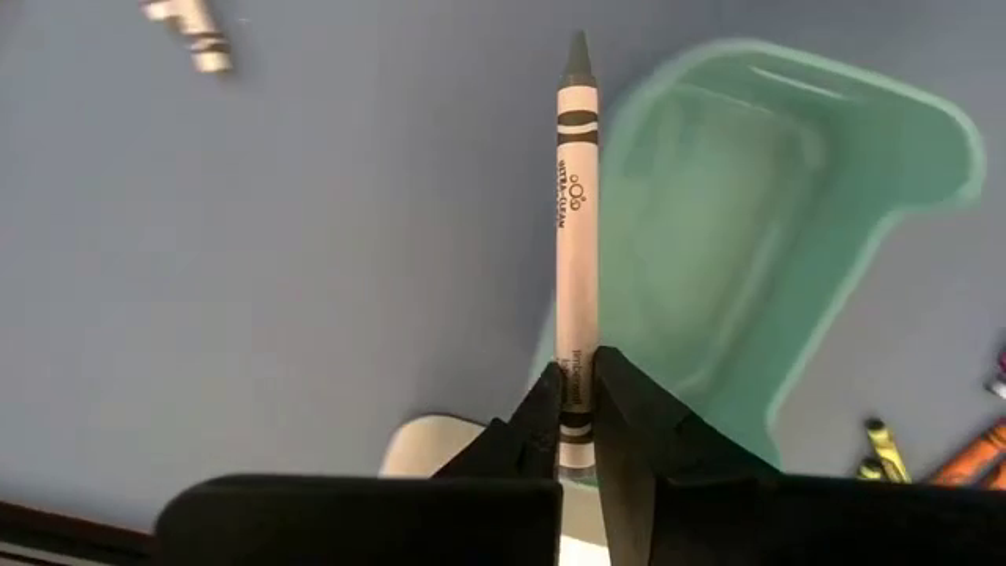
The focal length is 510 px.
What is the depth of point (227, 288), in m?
0.22
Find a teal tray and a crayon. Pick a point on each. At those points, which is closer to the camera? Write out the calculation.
Teal tray: at (777, 151), depth ≈ 19.3 cm
Crayon: at (585, 313), depth ≈ 10.2 cm
Compare the depths: 10.2 < 19.3
Closer to the camera: crayon
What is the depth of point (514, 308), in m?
0.23
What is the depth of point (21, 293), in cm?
21.8
